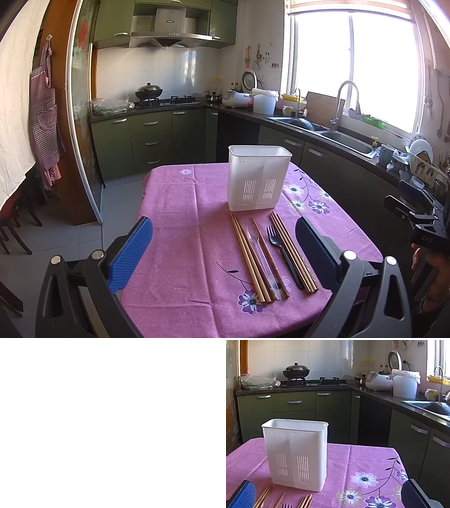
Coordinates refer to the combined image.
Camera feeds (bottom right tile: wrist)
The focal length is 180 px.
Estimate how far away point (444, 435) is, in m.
0.653
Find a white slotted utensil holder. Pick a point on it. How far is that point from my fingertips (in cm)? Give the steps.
Where the fingertips would meet: pixel (327, 482), depth ≈ 12.9 cm
White slotted utensil holder: pixel (297, 455), depth ≈ 38.3 cm
Forward = object depth - fingertip depth = 38.3 - 12.9 = 25.4 cm
Right of the fingertips ≈ -6.3 cm
Down from the fingertips ≈ 1.1 cm
Distance = sqrt(forward^2 + right^2 + down^2) = sqrt(25.4^2 + (-6.3)^2 + 1.1^2) = 26.2 cm
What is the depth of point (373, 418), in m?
1.444
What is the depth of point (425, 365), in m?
1.411
